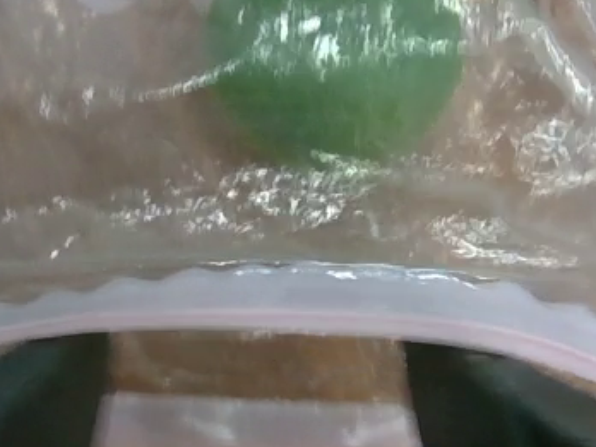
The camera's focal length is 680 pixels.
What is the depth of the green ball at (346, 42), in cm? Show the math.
Physical size ≈ 6.8 cm
Opposite edges: (212, 28), (459, 55)
Apparent size = sqrt((459 - 212)^2 + (55 - 28)^2) = 248 px
Distance from the camera = focal length * physical size / apparent size = 680 * 6.8 / 248 = 18.6 cm
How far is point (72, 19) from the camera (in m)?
0.221
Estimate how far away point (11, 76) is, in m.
0.217
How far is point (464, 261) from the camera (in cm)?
20.0
